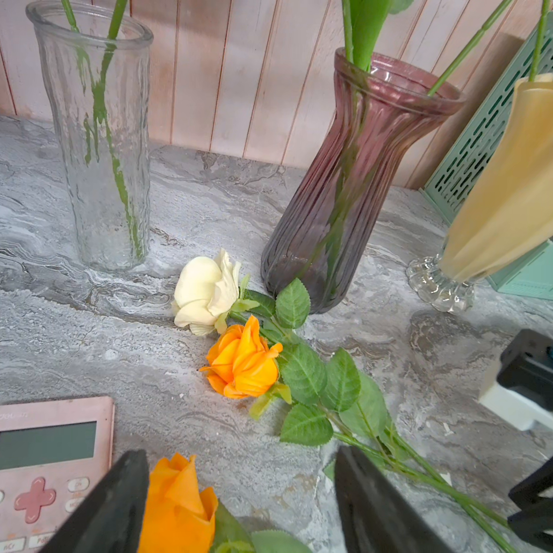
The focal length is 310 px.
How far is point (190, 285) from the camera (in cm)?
27.8
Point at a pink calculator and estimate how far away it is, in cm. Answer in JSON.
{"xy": [44, 454], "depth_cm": 20.1}
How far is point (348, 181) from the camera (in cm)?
25.2
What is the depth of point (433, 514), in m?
0.239
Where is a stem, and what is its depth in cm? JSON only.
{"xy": [542, 29], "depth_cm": 26.0}
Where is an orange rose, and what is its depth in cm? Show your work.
Pixel: (244, 371)
Opposite edges: (219, 337), (268, 388)
Size in the image = √((268 − 219)² + (388 − 337)²) = 71 px
True size ≈ 5.1 cm
Depth = focal length × true size ÷ size in the image = 310 × 5.1 ÷ 71 = 22.3 cm
